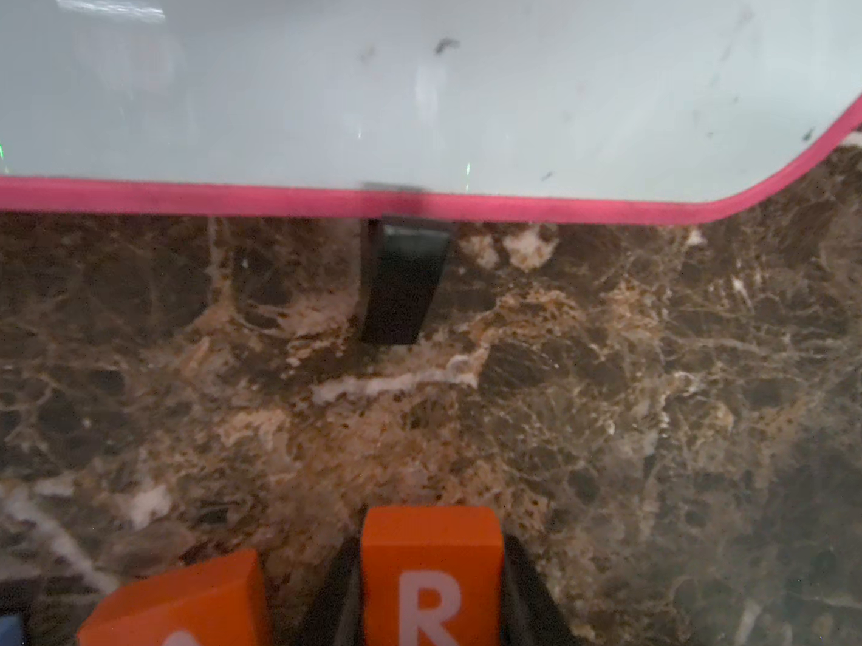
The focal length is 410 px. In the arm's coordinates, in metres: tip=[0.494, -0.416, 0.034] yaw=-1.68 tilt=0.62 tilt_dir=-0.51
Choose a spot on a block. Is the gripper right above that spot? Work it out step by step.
Block: pixel (430, 552)
Spot straight below the gripper: (430, 559)
Offset right in the picture ≈ -0.004 m
Offset up in the picture ≈ 0.007 m
Picture right, in the arm's axes = (cos(yaw), sin(yaw)) = (cos(-1.68), sin(-1.68)) = (-0.109, -0.994)
Picture up, in the arm's axes = (-sin(yaw), cos(yaw)) = (0.994, -0.109)
Move = offset right × picture right + offset up × picture up = -0.004 × (-0.109, -0.994) + 0.007 × (0.994, -0.109) = (0.007, 0.003) m
New position = tip + move = (0.494, -0.416) + (0.007, 0.003) = (0.501, -0.413) m
Length of the move = √(0.007² + 0.003²) = 0.008 m
Lined up (within 0.02 m)? 0.008 < 0.02, so yes
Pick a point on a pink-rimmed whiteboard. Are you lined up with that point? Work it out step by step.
Pink-rimmed whiteboard: pixel (620, 99)
Spot straight below the gripper: (430, 559)
Offset right in the picture ≈ 0.028 m
Offset up in the picture ≈ 0.089 m
Picture right, in the arm's axes = (cos(yaw), sin(yaw)) = (cos(-1.68), sin(-1.68)) = (-0.109, -0.994)
Picture up, in the arm's axes = (-sin(yaw), cos(yaw)) = (0.994, -0.109)
Move = offset right × picture right + offset up × picture up = 0.028 × (-0.109, -0.994) + 0.089 × (0.994, -0.109) = (0.085, -0.038) m
New position = tip + move = (0.494, -0.416) + (0.085, -0.038) = (0.579, -0.454) m
Length of the move = √(0.085² + (-0.038)²) = 0.093 m
Lined up (within 0.02 m)? 0.093 ≥ 0.02, so no
